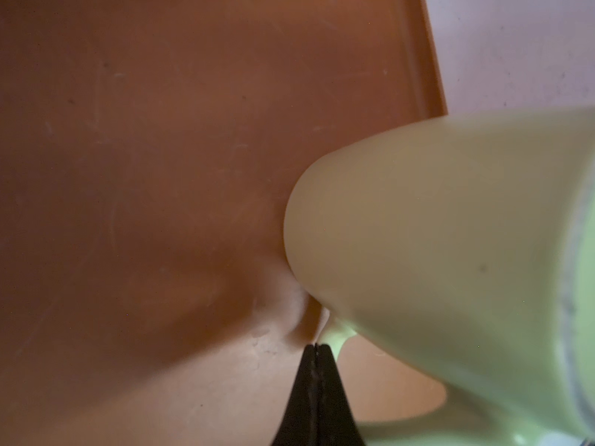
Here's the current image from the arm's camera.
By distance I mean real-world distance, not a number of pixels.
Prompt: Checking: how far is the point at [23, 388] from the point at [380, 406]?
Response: 6.6 inches

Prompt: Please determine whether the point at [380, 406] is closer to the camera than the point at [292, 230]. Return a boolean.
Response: false

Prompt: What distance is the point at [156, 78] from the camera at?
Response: 4.2 inches

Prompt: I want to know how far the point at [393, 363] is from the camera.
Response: 6.1 inches

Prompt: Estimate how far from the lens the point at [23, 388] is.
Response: 4.0 inches

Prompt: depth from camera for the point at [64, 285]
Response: 4.0 inches

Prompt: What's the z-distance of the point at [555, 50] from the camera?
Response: 7.5 inches

